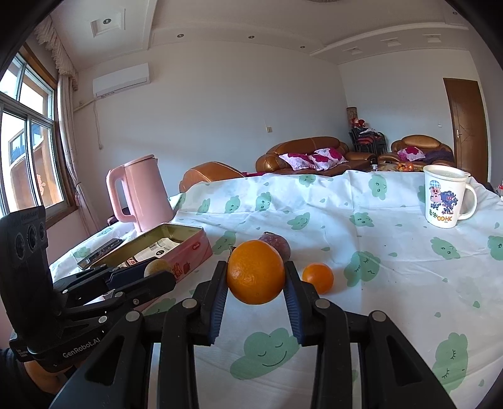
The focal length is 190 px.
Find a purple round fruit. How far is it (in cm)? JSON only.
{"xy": [283, 247], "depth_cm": 23.6}
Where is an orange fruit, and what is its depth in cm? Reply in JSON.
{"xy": [255, 269], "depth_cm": 10.0}
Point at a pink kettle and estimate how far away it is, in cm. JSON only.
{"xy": [145, 195], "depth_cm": 50.2}
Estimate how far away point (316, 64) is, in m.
3.104
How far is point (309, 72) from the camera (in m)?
3.076
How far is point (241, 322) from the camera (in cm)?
18.0
